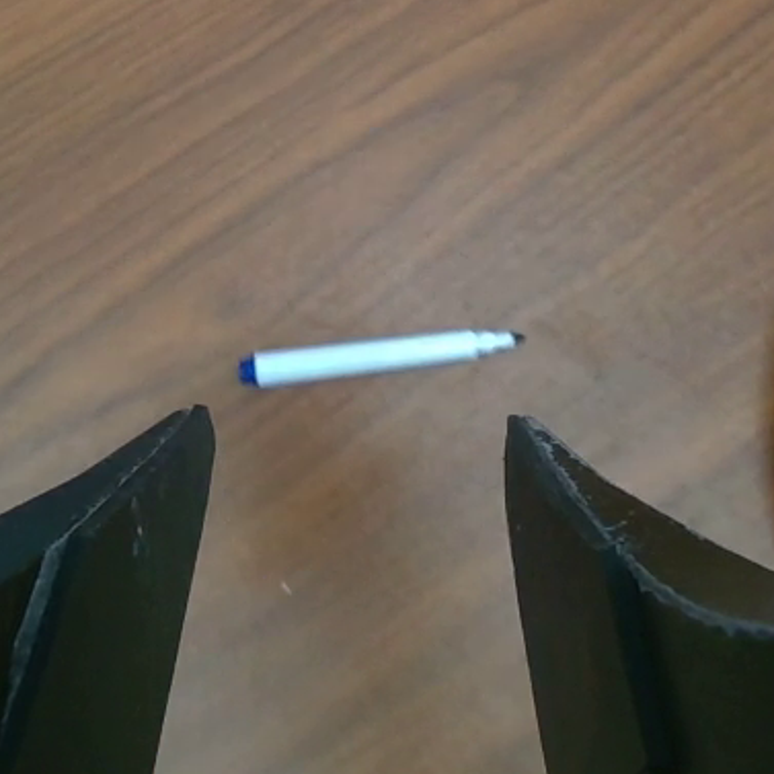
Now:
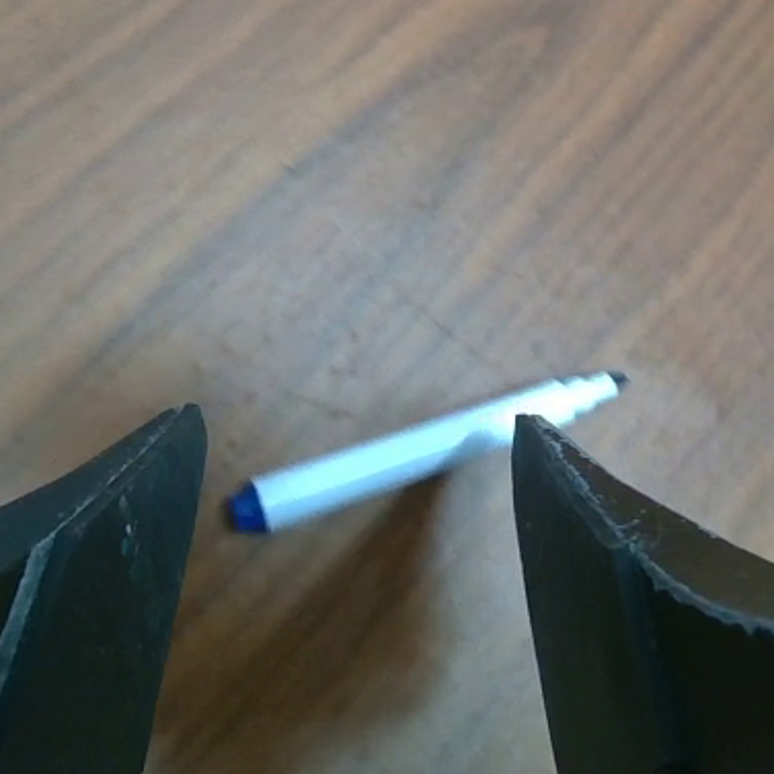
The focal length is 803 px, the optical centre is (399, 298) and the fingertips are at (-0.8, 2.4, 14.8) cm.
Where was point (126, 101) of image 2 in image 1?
[220, 107]
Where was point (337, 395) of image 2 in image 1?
[321, 312]
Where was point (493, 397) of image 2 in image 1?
[426, 333]
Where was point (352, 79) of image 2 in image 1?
[370, 108]
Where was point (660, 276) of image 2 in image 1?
[572, 272]
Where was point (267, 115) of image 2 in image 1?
[308, 127]
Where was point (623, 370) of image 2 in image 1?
[524, 332]
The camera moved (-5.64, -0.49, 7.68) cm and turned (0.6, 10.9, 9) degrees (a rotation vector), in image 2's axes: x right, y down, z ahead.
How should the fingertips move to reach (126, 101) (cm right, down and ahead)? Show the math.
Match in image 1: (220, 107)
Lens distortion: small
Corrected for the turn = (220, 107) rotated by (-0.6, -10.9, -9) degrees = (22, 148)
Shift in x = 22 - 126 = -104 px
Pixels from centre = 22 - 399 = -377 px
Depth = (focal length · move right - pixels from centre · move ahead) / shift = (803 · (-5.64) - (-377) · 7.68) / (-104) = (-4528.92 - (-2895.36)) / (-104) = -1633.56 / (-104) = 15.7 cm
Right of the camera = (x - centre x) · depth / focal length = (126 - 399) · 15.7 / 803 = -5.3 cm
Down from the camera = (y - centre y) · depth / focal length = (101 - 298) · 15.7 / 803 = -3.9 cm
From the fingertips = (right, down, depth) - fingertips = (-5.3, -3.9, 15.7) - (-0.8, 2.4, 14.8) = (-4.5, -6.3, 0.9) cm
Would the fingertips close on that exact spot? no
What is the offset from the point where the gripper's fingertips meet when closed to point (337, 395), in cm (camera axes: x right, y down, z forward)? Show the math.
Match in image 1: (321, 312)
Lens distortion: small
Corrected for the turn = (321, 312) rotated by (-0.6, -10.9, -9) degrees = (167, 346)
Shift in x = 167 - 337 = -170 px
Pixels from centre = 167 - 399 = -232 px
Depth = (focal length · move right - pixels from centre · move ahead) / shift = (803 · (-5.64) - (-232) · 7.68) / (-170) = (-4528.92 - (-1781.76)) / (-170) = -2747.16 / (-170) = 16.2 cm
Right of the camera = (x - centre x) · depth / focal length = (337 - 399) · 16.2 / 803 = -1.3 cm
Down from the camera = (y - centre y) · depth / focal length = (395 - 298) · 16.2 / 803 = 2.0 cm
From the fingertips = (right, down, depth) - fingertips = (-1.3, 2.0, 16.2) - (-0.8, 2.4, 14.8) = (-0.5, -0.4, 1.4) cm
Would the fingertips close on that exact spot? maybe
